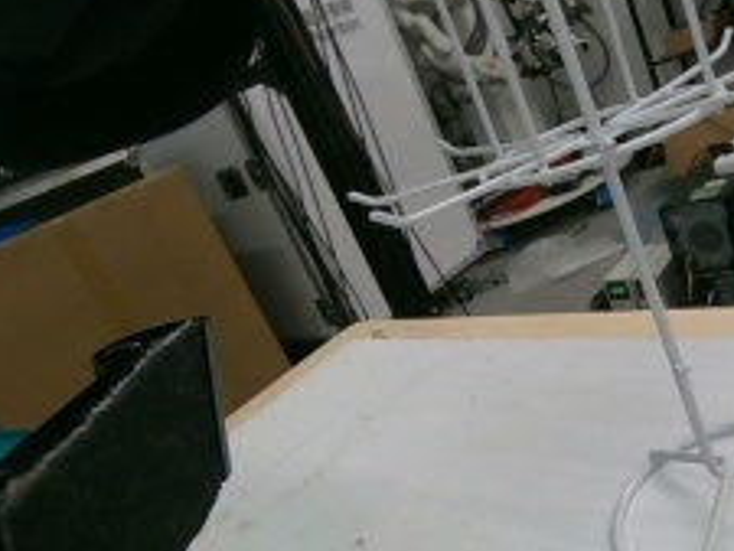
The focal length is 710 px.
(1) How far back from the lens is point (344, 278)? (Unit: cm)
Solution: Around 220.6 centimetres
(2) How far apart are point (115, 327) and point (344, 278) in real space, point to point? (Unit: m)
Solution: Around 0.650 metres
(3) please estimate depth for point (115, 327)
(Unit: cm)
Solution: Around 208.8 centimetres
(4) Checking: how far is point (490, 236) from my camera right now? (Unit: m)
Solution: Around 3.068 metres
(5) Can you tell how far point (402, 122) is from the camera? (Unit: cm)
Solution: Around 282.6 centimetres
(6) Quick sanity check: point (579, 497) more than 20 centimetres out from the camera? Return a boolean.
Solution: True
